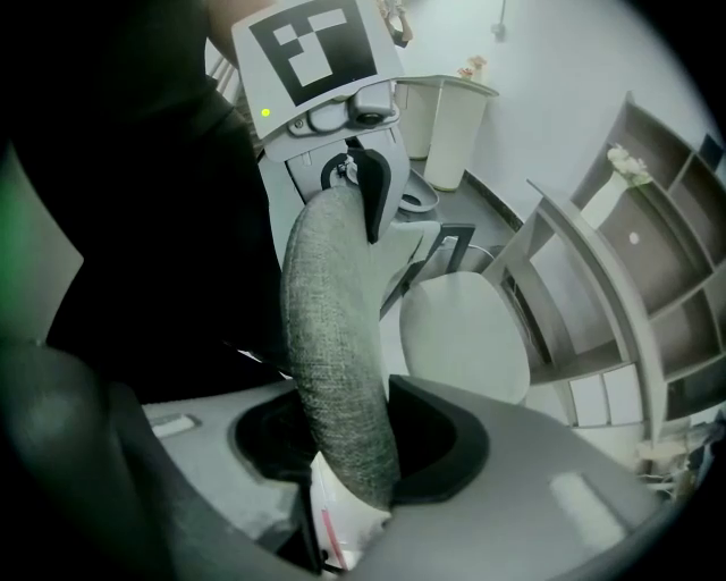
depth from camera for point (x=491, y=201)
[A] 234.6 centimetres [B] 159.5 centimetres [C] 108.4 centimetres
[C]
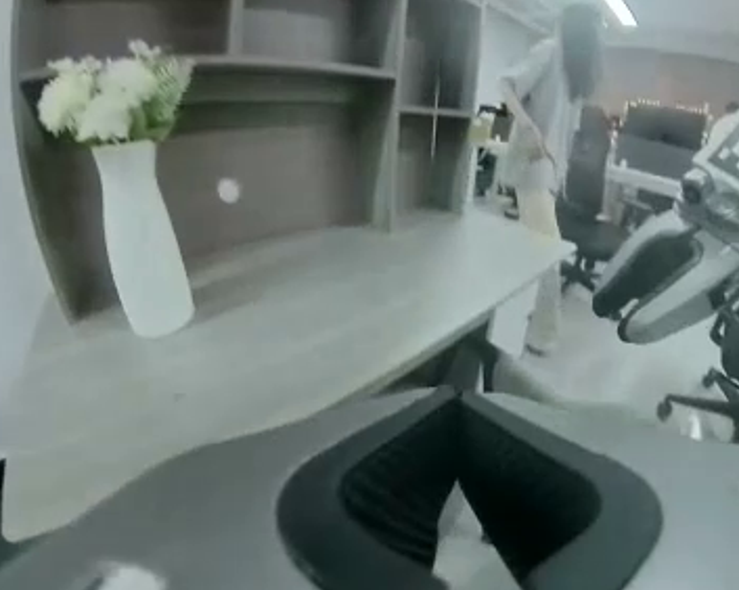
depth from camera for point (x=331, y=302)
[A] 24.1 centimetres [B] 11.4 centimetres [C] 50.8 centimetres [D] 107.0 centimetres
[C]
